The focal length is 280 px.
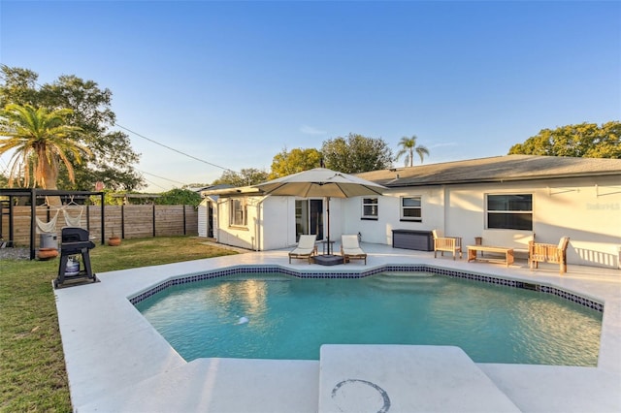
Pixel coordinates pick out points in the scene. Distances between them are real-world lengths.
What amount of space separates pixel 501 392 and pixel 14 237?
20.0 metres

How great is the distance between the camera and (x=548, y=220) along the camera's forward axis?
31.5ft

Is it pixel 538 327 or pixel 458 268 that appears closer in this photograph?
pixel 538 327

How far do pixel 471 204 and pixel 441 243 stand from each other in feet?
7.62

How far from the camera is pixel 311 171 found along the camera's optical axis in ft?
31.5

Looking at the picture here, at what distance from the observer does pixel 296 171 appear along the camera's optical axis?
35750 mm

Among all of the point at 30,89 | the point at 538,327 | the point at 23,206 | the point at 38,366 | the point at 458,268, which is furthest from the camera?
the point at 30,89

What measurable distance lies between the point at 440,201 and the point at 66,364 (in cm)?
1244

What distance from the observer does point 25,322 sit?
5.02m

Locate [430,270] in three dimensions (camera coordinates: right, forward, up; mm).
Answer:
(4032, 9477, -2171)

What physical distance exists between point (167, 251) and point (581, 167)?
15.8 metres

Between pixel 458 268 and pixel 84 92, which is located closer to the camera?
pixel 458 268

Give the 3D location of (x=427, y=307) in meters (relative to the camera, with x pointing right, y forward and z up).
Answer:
(2.67, 6.43, -2.32)

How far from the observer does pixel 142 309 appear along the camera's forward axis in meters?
6.33

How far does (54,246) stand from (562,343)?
1674 centimetres

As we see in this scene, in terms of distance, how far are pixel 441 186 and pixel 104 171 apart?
88.8ft

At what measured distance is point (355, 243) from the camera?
10453 mm

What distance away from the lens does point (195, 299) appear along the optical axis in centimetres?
712

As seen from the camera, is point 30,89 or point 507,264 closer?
point 507,264

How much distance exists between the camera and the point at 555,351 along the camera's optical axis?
14.4 ft

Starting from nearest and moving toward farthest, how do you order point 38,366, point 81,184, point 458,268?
point 38,366 → point 458,268 → point 81,184

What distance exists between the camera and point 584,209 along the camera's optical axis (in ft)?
29.4

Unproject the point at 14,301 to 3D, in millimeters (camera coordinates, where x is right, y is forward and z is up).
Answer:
(-6417, 6098, -2048)
